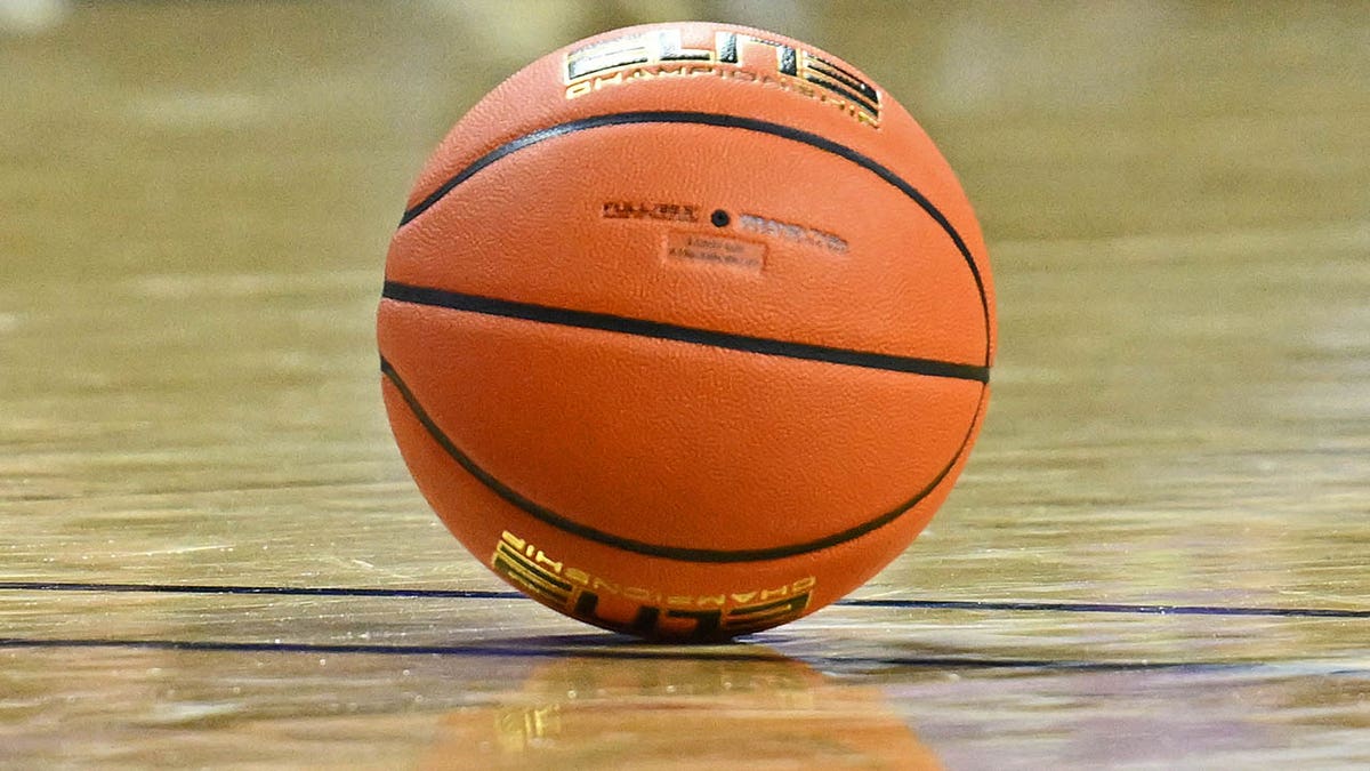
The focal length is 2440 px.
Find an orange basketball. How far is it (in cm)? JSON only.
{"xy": [685, 329], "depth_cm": 92.1}
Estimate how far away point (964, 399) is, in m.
0.99
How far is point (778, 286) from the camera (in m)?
0.93
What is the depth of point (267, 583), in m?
1.13
